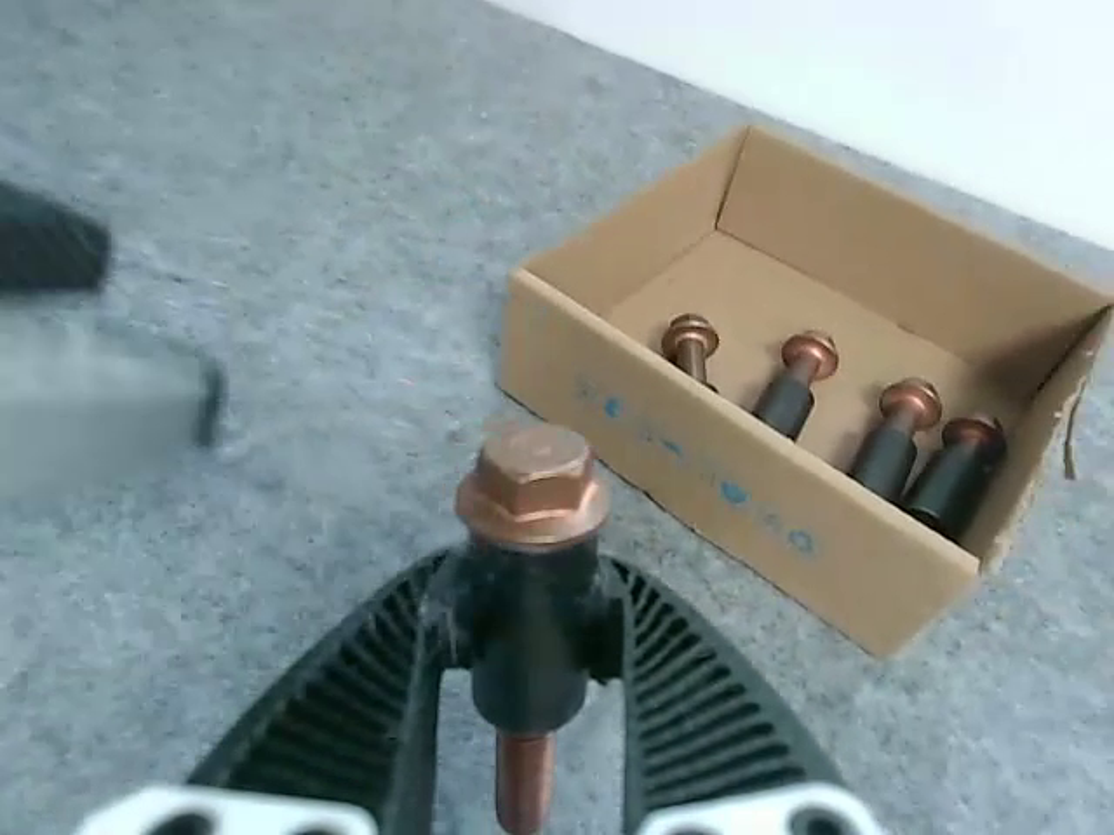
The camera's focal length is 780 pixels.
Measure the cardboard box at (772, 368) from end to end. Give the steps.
Physical span ≈ 15.7 cm
Edge pixels: (538, 256), (1029, 492)
Apparent span = √((1029 − 538)² + (492 − 256)²) = 545 px
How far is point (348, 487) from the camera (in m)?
0.241
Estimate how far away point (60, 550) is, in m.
0.216
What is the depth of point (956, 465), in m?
0.255
